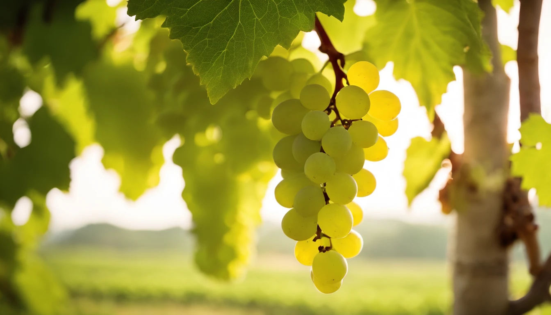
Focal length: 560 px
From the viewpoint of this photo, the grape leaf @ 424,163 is 0.464 meters away.
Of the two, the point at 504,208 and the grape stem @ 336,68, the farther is the point at 504,208.
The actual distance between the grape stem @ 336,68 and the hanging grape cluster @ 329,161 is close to 0.053 meters.
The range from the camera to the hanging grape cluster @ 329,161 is 0.282 meters.
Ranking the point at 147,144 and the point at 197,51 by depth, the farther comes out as the point at 147,144.
